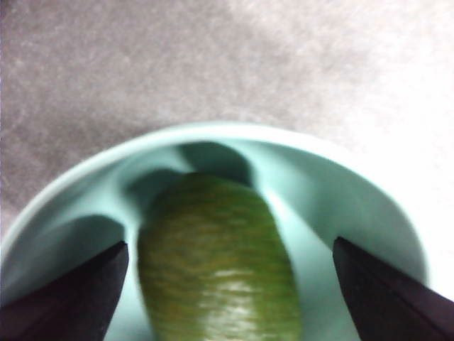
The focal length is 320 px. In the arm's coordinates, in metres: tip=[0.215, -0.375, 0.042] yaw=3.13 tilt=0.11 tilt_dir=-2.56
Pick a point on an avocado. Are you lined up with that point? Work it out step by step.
Avocado: at (216, 267)
Where the gripper would land: (234, 248)
Gap right in the picture ≈ -0.007 m
Gap up in the picture ≈ 0.010 m, ignoring height (the point only appears below the landing spot because of the viewpoint)
Picture right, in the arm's axes = (cos(yaw), sin(yaw)) = (cos(3.13), sin(3.13)) = (-1.000, 0.012)
Picture up, in the arm's axes = (-sin(yaw), cos(yaw)) = (-0.012, -1.000)
Move = gap right * picture right + gap up * picture up = -0.007 * (-1.000, 0.012) + 0.010 * (-0.012, -1.000) = (0.007, -0.010) m
New position = tip + move = (0.215, -0.375) + (0.007, -0.010) = (0.222, -0.385) m
Distance to move = sqrt(0.007^2 + (-0.010)^2) = 0.012 m
Lined up (within 0.02 m)? 0.012 < 0.02, so yes
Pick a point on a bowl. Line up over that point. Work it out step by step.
Bowl: at (85, 177)
Where the gripper would land: (234, 248)
Gap right in the picture ≈ -0.053 m
Gap up in the picture ≈ 0.027 m
Picture right, in the arm's axes = (cos(yaw), sin(yaw)) = (cos(3.13), sin(3.13)) = (-1.000, 0.012)
Picture up, in the arm's axes = (-sin(yaw), cos(yaw)) = (-0.012, -1.000)
Move = gap right * picture right + gap up * picture up = -0.053 * (-1.000, 0.012) + 0.027 * (-0.012, -1.000) = (0.053, -0.028) m
New position = tip + move = (0.215, -0.375) + (0.053, -0.028) = (0.268, -0.403) m
Distance to move = sqrt(0.053^2 + (-0.028)^2) = 0.060 m
Already lined up (within 0.02 m)? 0.060 >= 0.02, so no
